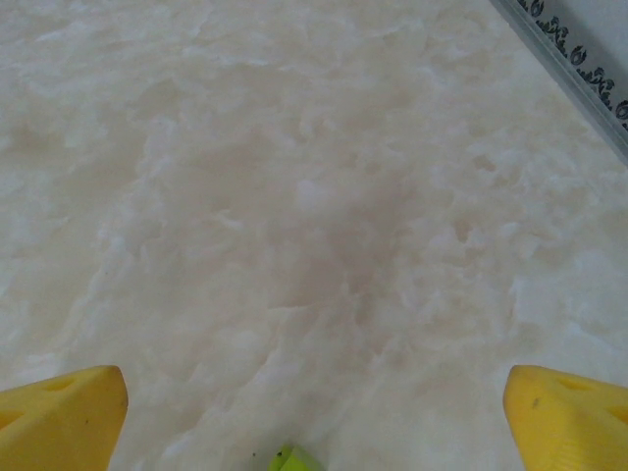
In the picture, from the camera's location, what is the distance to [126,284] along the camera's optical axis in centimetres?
21.2

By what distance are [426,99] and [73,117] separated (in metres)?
0.235

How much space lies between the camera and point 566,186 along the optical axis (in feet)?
0.763

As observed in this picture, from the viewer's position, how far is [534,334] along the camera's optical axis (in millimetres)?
201

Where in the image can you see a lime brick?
(286, 457)

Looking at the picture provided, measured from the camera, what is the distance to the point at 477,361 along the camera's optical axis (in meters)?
0.197

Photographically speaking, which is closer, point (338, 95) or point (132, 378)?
point (132, 378)

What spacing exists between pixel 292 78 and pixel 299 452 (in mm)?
226

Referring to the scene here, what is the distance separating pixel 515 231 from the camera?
0.730 ft

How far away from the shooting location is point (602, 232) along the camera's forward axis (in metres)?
0.222

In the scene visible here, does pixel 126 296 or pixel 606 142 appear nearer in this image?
pixel 126 296

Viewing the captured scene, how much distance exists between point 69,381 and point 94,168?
0.636 feet

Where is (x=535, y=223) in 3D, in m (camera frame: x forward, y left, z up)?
(0.224, -0.129, 0.010)

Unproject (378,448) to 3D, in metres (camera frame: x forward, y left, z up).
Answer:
(0.183, -0.031, -0.100)

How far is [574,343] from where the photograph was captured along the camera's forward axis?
0.199 m

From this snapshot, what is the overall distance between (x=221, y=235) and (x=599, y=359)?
0.212 meters

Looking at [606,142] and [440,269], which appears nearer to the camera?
[440,269]

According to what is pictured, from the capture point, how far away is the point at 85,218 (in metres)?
0.227
